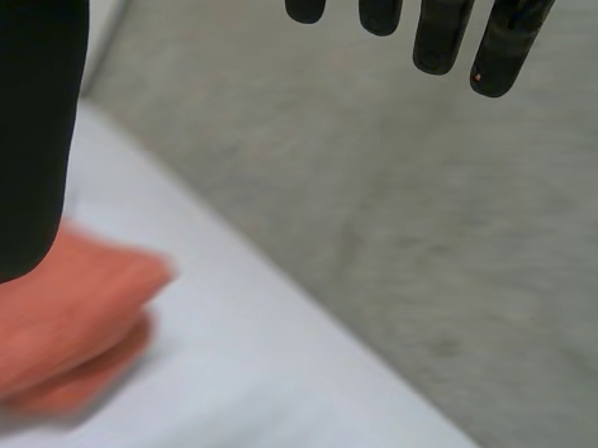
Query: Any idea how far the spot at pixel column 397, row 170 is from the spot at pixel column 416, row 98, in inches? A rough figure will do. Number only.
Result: 4
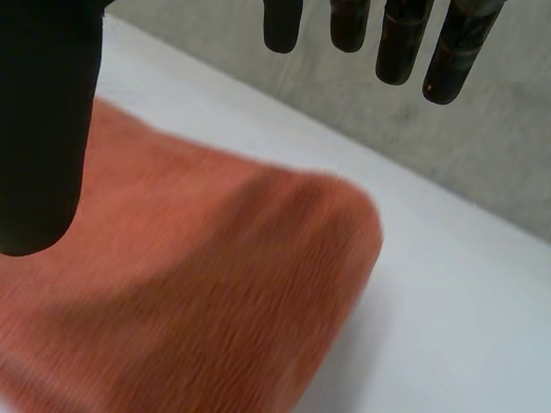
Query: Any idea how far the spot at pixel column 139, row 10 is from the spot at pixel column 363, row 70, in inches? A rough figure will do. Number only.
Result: 18
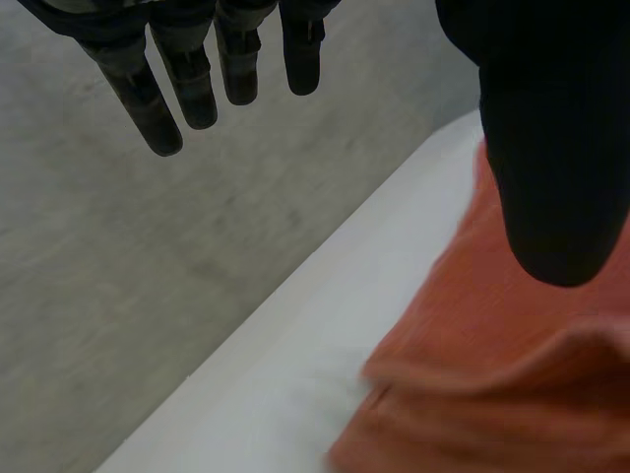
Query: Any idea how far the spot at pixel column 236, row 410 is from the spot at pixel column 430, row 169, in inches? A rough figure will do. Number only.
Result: 19
